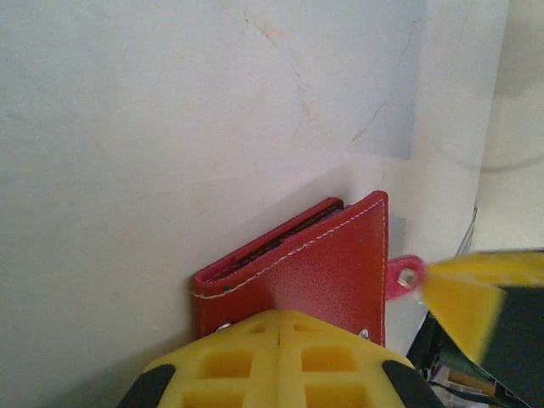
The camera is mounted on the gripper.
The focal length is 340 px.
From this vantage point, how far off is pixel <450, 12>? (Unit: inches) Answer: 8.3 inches
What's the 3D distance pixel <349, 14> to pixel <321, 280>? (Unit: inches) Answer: 3.4 inches
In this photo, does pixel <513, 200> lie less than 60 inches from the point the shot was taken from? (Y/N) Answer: Y
